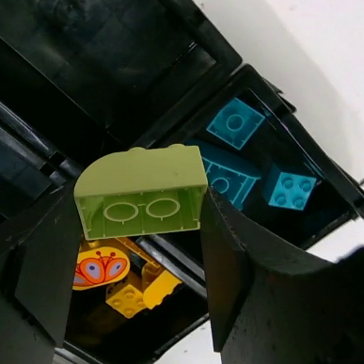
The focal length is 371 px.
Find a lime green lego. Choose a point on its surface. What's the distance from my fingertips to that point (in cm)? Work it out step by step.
Where the fingertips would meet: at (140, 191), depth ~ 14.9 cm
Lime green lego: at (140, 193), depth ~ 13.4 cm
Ahead = object depth - fingertip depth = 13.4 - 14.9 = -1.5 cm
Right of the fingertips ~ 0.0 cm
Down from the fingertips ~ -0.1 cm
Distance = sqrt(ahead**2 + right**2 + down**2) = sqrt((-1.5)**2 + 0.0**2 + (-0.1)**2) = 1.5 cm
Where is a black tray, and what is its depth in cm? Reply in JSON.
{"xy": [224, 71], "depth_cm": 20.0}
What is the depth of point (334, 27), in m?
0.270
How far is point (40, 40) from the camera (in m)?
0.262
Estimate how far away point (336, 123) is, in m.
0.302
